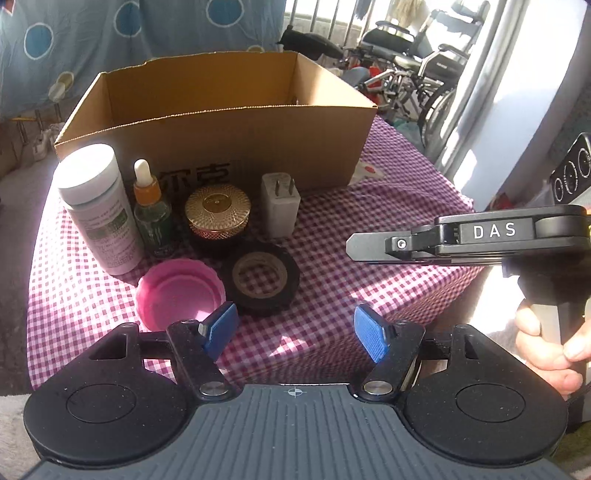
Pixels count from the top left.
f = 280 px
Can you see the open cardboard box? Yes or no?
yes
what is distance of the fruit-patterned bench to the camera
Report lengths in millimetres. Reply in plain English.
I'd need a view that shows the fruit-patterned bench, and this one doesn't.
Give the pixel coordinates of the dropper bottle.
[151, 211]
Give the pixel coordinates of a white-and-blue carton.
I don't see the white-and-blue carton anywhere in the frame.
Of the gold-lidded jar and the spot at [243, 177], which is a longer way from the camera? Reply in plain English.
The farther one is the spot at [243, 177].
